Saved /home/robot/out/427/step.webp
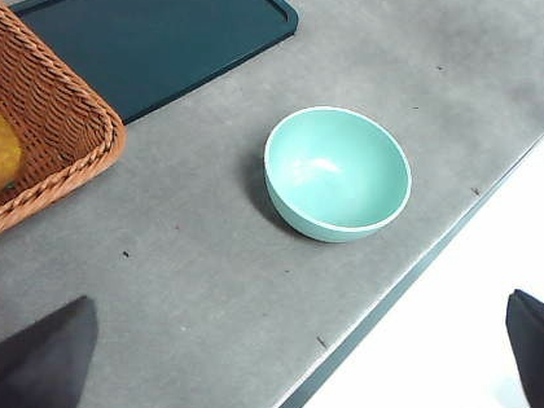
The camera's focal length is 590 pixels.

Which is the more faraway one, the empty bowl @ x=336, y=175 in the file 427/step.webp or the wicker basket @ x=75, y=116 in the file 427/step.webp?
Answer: the empty bowl
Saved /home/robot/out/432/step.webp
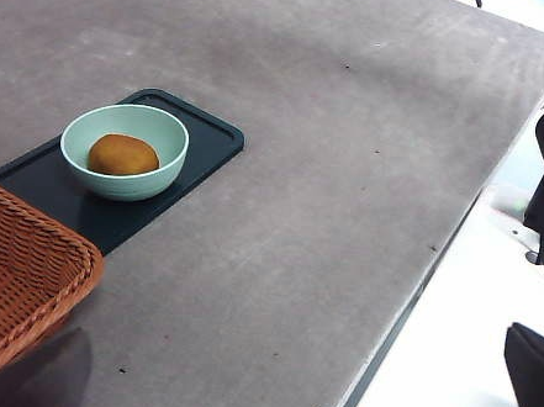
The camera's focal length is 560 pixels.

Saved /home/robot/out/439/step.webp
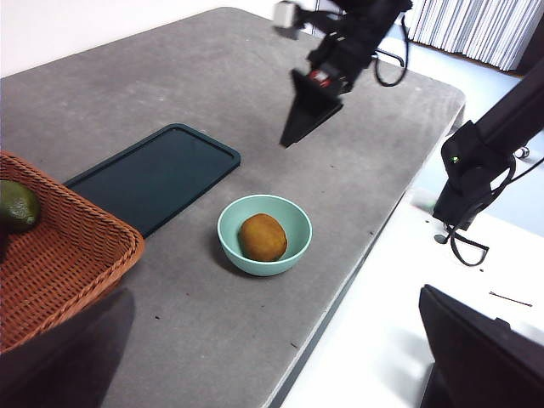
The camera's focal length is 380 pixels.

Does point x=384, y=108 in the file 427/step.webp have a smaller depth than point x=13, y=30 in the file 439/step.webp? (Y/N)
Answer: Y
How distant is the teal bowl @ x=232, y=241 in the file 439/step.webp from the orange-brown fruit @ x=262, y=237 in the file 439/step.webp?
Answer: 48 millimeters
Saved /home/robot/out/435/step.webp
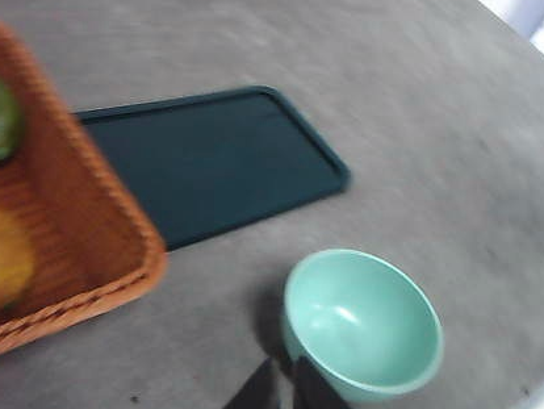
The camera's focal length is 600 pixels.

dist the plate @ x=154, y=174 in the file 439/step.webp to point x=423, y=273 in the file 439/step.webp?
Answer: 427 millimeters
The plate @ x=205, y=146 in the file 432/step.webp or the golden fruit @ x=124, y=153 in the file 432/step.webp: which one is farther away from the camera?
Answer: the plate
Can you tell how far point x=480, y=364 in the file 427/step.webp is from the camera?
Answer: 448 millimeters
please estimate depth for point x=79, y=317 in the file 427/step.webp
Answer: 118 millimeters
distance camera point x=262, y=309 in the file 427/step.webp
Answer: 441 millimeters
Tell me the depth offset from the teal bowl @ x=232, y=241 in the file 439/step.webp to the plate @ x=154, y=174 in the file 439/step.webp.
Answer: 99 millimeters
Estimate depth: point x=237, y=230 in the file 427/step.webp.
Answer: 472 millimeters
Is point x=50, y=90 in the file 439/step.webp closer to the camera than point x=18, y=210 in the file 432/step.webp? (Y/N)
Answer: N
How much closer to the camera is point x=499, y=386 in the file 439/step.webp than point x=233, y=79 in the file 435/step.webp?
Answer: 584 millimeters
